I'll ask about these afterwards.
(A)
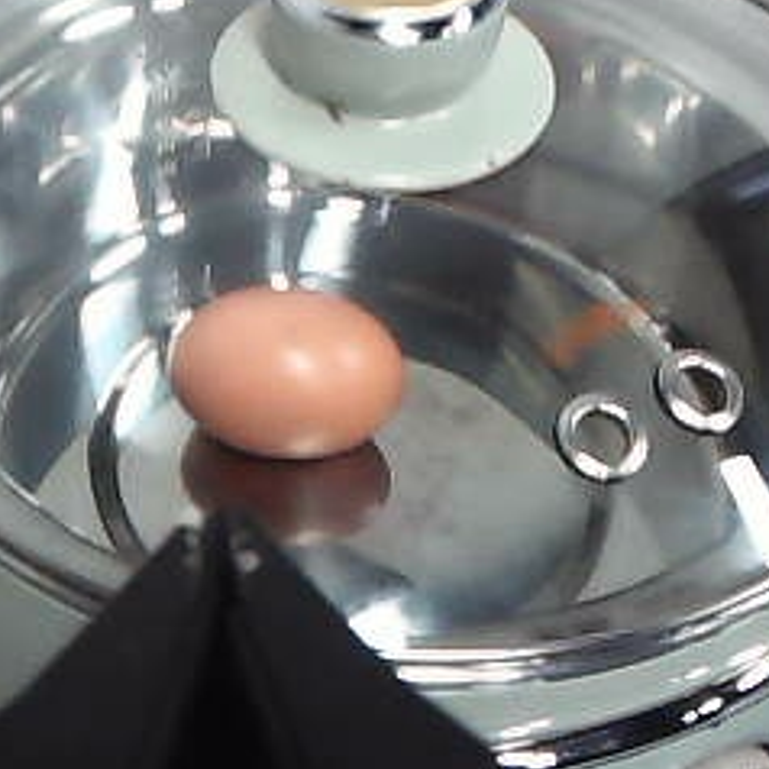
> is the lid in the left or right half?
Right.
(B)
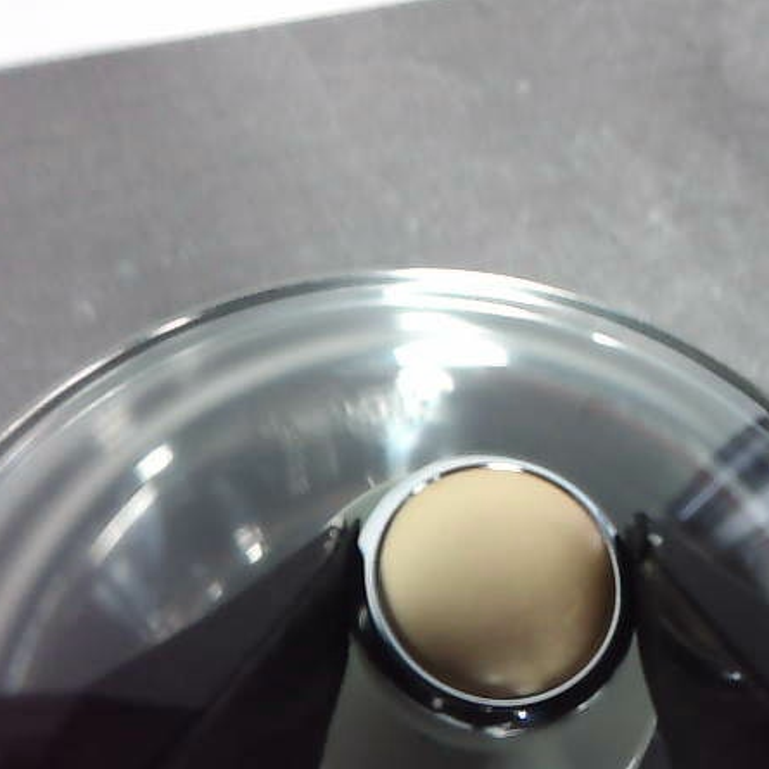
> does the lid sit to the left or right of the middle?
Left.
